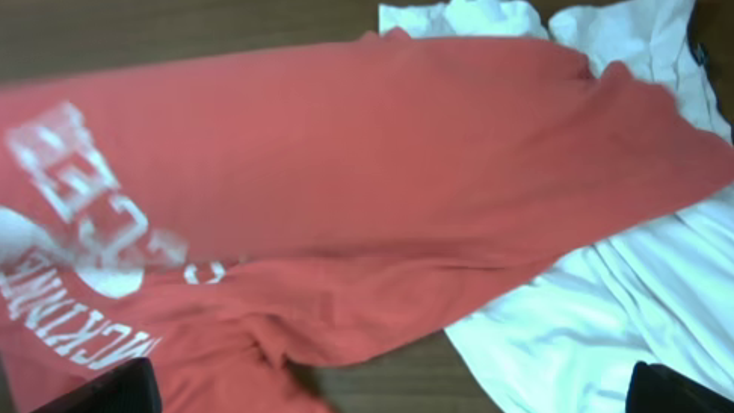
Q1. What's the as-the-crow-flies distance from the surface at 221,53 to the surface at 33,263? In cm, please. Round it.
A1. I'd say 25 centimetres.

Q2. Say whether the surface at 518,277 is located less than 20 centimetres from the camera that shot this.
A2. No

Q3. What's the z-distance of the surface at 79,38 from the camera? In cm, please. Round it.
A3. Estimated at 52 centimetres.

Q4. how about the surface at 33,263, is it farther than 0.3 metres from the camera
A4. Yes

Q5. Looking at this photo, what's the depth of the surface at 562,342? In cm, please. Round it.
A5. 32 centimetres from the camera.

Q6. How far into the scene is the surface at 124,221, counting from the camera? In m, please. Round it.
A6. About 0.42 metres from the camera.

